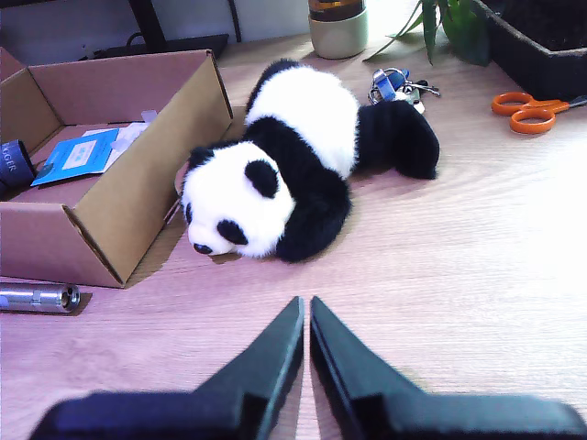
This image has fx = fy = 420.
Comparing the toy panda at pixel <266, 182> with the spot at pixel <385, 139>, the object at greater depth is the spot at pixel <385, 139>.
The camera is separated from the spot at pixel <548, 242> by 24.0 cm.
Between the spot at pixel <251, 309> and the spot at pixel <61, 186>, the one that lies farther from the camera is the spot at pixel <61, 186>.
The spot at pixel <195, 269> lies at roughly 28.0 cm from the camera.
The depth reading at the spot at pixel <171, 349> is 23.2 cm.
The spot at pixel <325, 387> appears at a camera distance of 9.7 cm.
